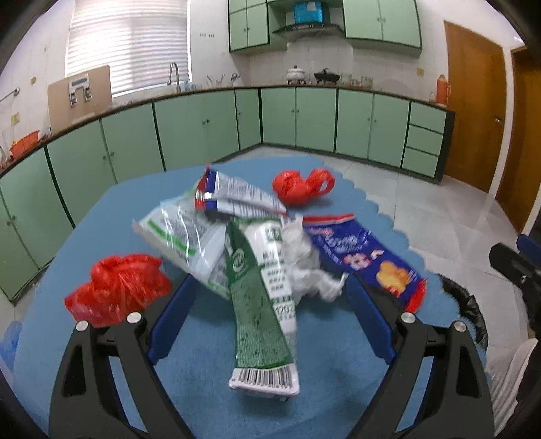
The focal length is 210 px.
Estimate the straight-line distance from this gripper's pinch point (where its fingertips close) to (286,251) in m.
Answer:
0.042

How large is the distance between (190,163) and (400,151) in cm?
198.9

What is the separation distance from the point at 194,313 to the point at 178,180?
1.077 ft

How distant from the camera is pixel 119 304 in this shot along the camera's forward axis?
0.126 m

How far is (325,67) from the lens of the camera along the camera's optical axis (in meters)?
2.021

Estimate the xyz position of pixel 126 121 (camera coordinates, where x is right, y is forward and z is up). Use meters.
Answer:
(-1.023, 1.065, 0.702)

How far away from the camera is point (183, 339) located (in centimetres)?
13.8

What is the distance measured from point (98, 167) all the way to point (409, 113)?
2.572 meters

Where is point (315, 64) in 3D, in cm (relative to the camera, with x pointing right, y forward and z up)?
(55.5, 206.0, 201.3)

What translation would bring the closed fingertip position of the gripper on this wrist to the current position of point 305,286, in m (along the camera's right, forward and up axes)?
(0.025, 0.019, -0.014)

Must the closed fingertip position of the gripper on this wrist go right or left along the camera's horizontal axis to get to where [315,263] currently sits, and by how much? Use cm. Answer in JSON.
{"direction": "right", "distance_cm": 3.7}

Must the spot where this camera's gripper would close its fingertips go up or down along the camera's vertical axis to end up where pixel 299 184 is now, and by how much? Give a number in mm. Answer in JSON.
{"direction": "up", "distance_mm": 87}

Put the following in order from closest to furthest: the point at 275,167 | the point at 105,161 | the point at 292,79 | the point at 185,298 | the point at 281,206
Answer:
the point at 185,298, the point at 281,206, the point at 275,167, the point at 105,161, the point at 292,79

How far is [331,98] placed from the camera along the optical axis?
1771mm

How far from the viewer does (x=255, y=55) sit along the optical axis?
7.746 ft

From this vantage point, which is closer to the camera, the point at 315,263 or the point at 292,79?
the point at 315,263

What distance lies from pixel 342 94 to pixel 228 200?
2066 millimetres

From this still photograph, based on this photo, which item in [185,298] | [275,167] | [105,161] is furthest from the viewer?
[105,161]

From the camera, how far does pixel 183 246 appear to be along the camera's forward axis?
154mm

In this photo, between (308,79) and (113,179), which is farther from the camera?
(308,79)

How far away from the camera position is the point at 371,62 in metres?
1.702

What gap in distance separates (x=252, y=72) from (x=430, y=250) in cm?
315.4

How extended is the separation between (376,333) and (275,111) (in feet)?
8.201

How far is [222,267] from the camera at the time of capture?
16.1cm

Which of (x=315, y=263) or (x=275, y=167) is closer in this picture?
(x=315, y=263)

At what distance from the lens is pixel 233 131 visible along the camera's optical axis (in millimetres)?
2026

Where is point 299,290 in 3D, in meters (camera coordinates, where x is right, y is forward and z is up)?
(0.020, 0.150, -0.052)
